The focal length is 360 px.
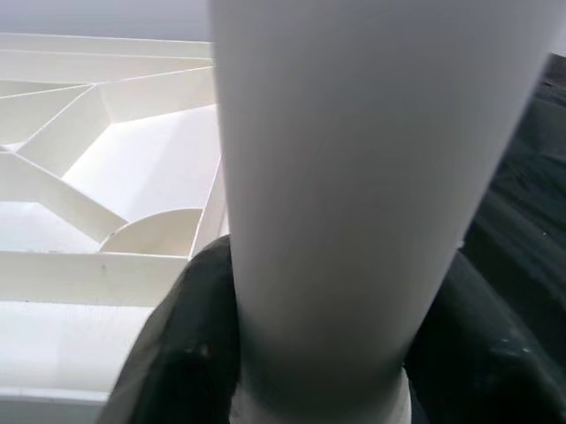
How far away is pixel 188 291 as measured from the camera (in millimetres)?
61

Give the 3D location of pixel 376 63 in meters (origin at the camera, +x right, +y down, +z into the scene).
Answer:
(0.011, -0.017, 0.043)

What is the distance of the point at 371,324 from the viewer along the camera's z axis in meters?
0.056

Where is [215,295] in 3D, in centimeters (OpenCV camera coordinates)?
(-1.2, 1.5, 6.1)

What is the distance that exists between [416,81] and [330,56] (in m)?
0.011

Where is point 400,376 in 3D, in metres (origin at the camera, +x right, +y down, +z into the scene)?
(0.022, 0.032, 0.068)

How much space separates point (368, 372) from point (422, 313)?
0.014 m

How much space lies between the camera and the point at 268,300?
0.057 m

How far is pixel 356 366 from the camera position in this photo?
60 millimetres

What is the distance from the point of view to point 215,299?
6.0 centimetres

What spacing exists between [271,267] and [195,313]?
0.015m

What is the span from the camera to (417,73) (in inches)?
1.72

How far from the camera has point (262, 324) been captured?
6.0 cm

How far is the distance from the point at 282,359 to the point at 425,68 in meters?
0.050

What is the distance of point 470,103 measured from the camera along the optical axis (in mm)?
47

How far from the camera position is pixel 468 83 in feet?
0.148
